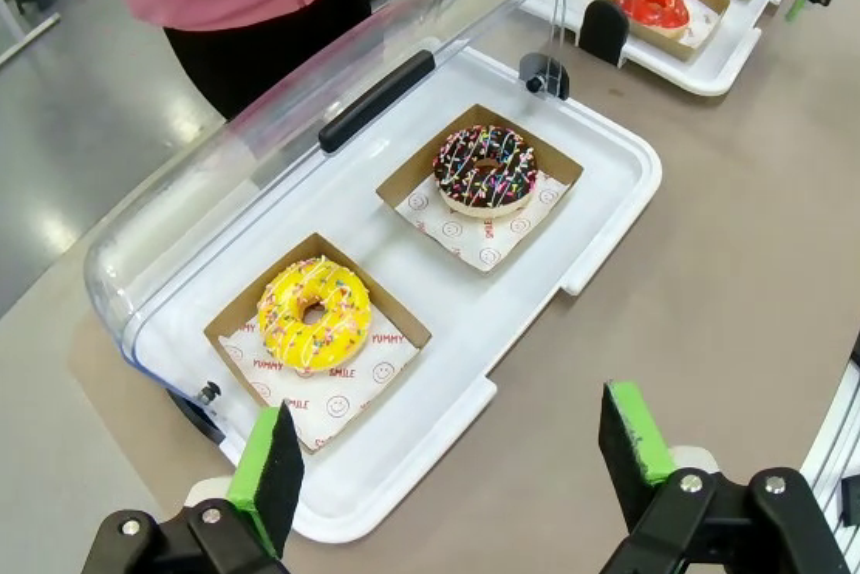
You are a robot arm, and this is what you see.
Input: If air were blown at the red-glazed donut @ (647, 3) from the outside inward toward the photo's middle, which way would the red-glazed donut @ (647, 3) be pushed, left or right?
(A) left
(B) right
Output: (A) left
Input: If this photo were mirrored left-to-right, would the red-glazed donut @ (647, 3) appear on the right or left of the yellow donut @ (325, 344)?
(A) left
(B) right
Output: (A) left
